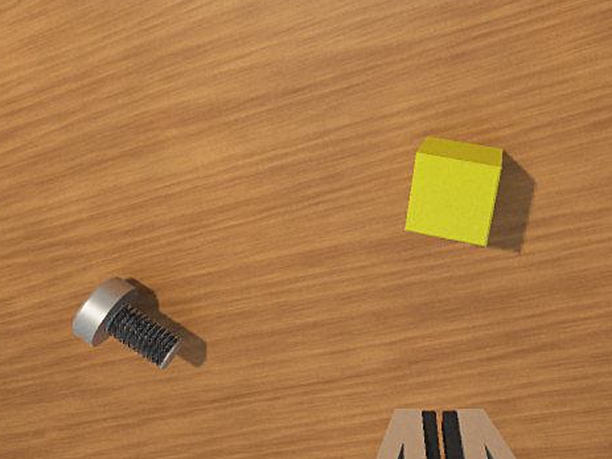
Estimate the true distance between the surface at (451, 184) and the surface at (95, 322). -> 17cm.
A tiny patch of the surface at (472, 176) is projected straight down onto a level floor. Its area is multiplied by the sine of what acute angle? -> 90 deg.
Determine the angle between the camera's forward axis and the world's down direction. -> 28 deg.
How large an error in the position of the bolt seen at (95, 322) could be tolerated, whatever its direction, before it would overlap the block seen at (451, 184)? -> 12cm.
